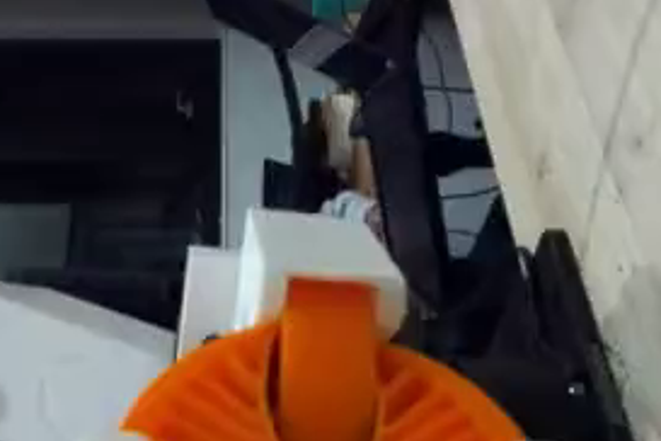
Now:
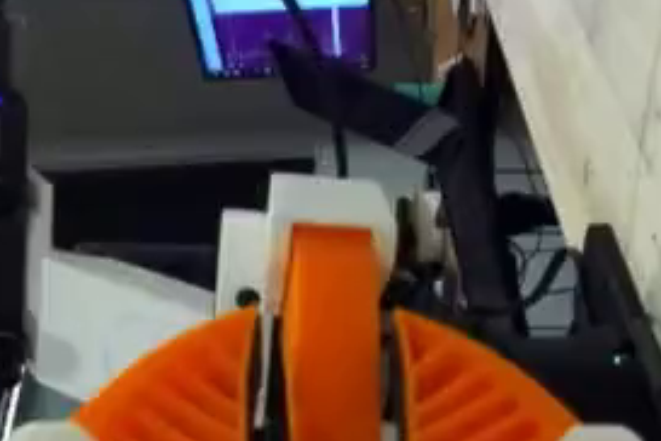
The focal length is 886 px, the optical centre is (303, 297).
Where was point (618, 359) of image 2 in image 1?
[573, 389]
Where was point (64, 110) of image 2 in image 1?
out of view
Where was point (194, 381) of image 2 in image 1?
on the gripper
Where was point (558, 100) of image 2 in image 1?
[512, 75]
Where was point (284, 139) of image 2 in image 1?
[189, 20]
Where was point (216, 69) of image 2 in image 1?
out of view
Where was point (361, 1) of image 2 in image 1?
out of view
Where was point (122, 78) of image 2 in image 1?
out of view
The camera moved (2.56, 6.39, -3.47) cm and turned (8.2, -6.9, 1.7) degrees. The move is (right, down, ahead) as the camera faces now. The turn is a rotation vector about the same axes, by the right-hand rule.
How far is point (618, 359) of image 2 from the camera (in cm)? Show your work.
In image 1: (573, 389)
Lens distortion: small
Without the rotation = (573, 389) rotated by (-8.2, 6.9, -1.7) degrees = (708, 517)
Parallax in y = 517 - 359 = 158 px
Pixels from centre = 517 - 297 = 220 px
Depth = (focal length * move down - pixels from centre * move ahead) / parallax = (886 * 6.39 - 220 * (-3.47)) / 158 = (5661.54 - (-763.4)) / 158 = 6424.94 / 158 = 40.7 cm
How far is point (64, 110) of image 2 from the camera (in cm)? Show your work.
In image 1: out of view, so can't triangulate
Depth: about 267.8 cm
